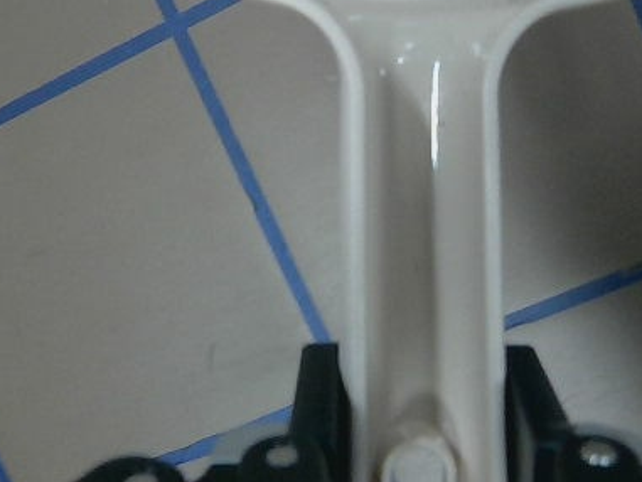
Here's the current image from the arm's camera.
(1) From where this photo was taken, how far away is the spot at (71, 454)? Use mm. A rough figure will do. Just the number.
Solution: 498
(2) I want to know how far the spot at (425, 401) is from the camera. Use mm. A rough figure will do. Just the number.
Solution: 152
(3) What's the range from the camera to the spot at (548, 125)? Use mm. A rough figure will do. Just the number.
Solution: 419
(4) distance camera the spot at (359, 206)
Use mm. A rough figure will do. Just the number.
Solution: 147
